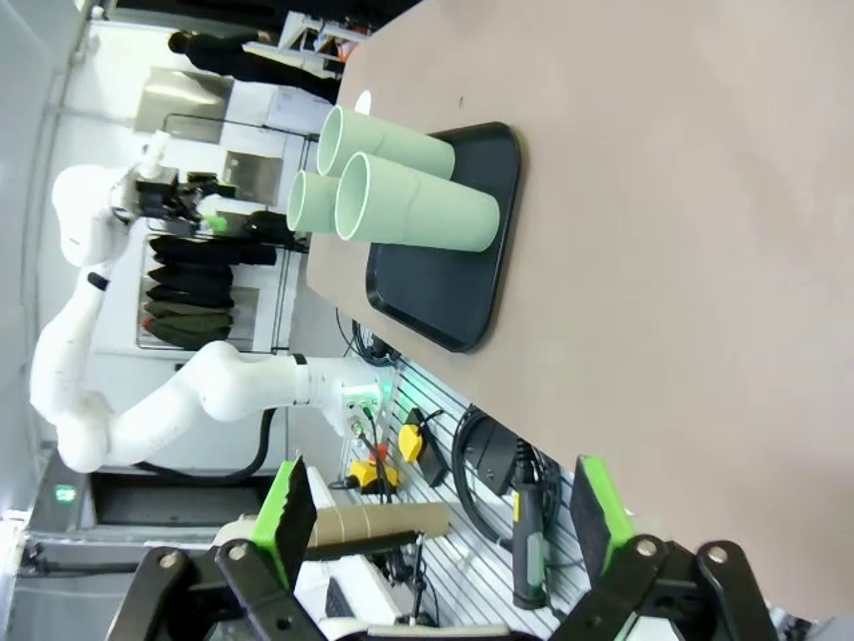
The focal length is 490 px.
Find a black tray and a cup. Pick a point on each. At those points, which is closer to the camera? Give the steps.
Black tray: at (441, 293), depth: about 60.5 cm
Cup: at (392, 203), depth: about 43.5 cm
Compare the depths: 43.5 < 60.5
Answer: cup
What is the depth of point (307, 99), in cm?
372.3
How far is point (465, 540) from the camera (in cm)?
77.0
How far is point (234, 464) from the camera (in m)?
4.651
